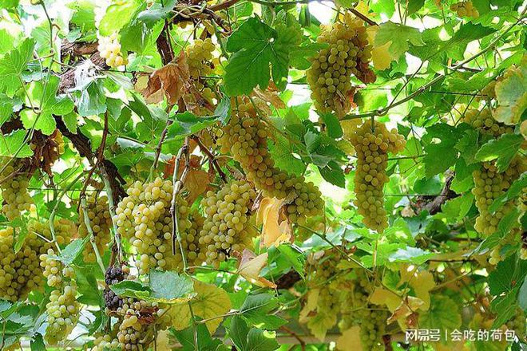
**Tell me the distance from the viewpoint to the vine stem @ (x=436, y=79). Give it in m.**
The camera sees the vine stem @ (x=436, y=79) at a depth of 1.96 metres.

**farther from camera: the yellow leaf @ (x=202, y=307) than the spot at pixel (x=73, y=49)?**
No

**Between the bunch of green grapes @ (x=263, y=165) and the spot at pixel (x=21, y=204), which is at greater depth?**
As for the bunch of green grapes @ (x=263, y=165) and the spot at pixel (x=21, y=204), the farther away is the spot at pixel (x=21, y=204).

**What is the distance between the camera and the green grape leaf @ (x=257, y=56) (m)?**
The distance between the camera and the green grape leaf @ (x=257, y=56) comes out to 1.72 metres.

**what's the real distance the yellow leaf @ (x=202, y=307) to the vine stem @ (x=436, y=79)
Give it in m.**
The yellow leaf @ (x=202, y=307) and the vine stem @ (x=436, y=79) sit about 0.63 metres from each other.

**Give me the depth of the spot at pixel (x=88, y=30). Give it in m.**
From the viewpoint of this photo, the spot at pixel (x=88, y=30) is 2.17 metres away.

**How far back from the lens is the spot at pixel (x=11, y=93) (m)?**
From the lens, the spot at pixel (x=11, y=93) is about 2.01 metres away.

